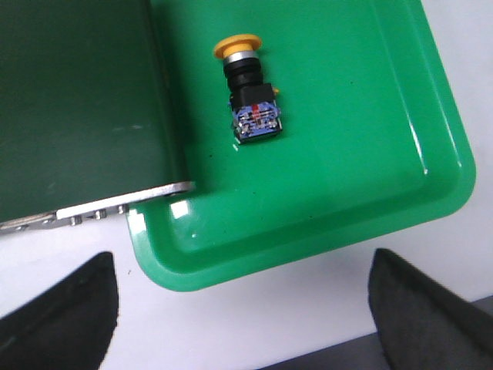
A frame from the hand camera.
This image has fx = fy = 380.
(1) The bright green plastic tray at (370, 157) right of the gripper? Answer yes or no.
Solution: Yes.
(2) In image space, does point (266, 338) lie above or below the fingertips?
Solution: Below.
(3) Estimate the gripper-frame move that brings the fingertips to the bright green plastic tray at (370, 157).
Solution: Right: 10.2cm, down: 2.7cm and forward: 20.7cm.
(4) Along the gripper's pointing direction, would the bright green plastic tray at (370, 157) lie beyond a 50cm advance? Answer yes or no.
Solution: No.
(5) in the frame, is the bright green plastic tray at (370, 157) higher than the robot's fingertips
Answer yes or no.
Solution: Yes.
